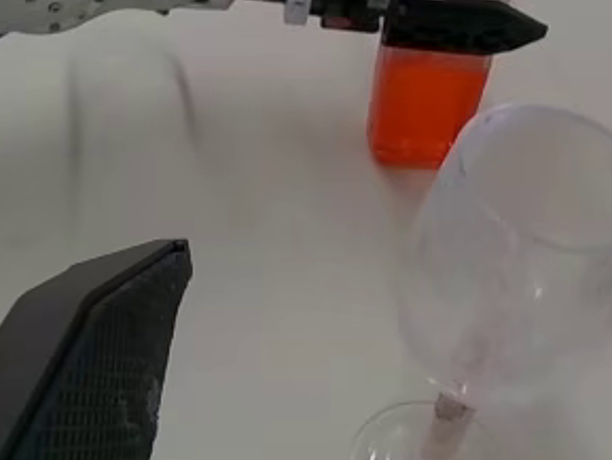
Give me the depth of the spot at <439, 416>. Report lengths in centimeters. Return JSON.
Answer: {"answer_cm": 29.7}
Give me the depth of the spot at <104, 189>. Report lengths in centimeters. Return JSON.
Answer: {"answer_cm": 43.4}
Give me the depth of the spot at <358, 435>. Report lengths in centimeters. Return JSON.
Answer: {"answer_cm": 35.1}
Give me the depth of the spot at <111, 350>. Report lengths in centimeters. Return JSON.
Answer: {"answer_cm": 8.0}
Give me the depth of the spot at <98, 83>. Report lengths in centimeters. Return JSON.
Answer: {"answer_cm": 48.8}
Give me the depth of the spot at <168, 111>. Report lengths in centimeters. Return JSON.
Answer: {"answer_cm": 47.8}
